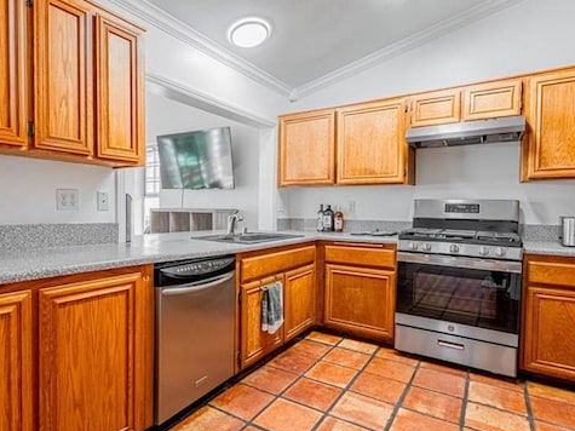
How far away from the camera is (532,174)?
109 inches

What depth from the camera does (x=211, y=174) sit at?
12.9 feet

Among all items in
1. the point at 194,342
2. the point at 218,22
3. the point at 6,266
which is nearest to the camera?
the point at 6,266

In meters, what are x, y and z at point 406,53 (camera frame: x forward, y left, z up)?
(3.39, -1.05, 1.45)

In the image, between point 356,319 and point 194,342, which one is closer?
point 194,342

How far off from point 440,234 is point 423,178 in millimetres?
705

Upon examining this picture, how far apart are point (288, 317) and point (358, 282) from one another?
669 millimetres

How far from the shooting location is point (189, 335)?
184 centimetres

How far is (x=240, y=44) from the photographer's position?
280 cm

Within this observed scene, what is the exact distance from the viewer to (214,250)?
6.61ft

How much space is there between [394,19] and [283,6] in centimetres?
96

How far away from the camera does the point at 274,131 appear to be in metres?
3.75

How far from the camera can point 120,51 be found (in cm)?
183

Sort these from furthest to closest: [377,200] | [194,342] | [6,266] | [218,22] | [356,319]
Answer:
[377,200] → [356,319] → [218,22] → [194,342] → [6,266]

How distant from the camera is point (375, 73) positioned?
3.55 meters

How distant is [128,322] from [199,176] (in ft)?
8.68

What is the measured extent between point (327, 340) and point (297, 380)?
775mm

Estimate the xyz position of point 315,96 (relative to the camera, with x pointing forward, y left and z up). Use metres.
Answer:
(3.84, -0.28, 1.24)

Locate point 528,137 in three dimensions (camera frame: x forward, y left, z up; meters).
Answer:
(2.78, -1.72, 0.56)

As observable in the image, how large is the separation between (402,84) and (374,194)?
3.38ft

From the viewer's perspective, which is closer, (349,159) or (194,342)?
(194,342)

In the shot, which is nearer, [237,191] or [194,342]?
[194,342]

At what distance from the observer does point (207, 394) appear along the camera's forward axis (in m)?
2.04
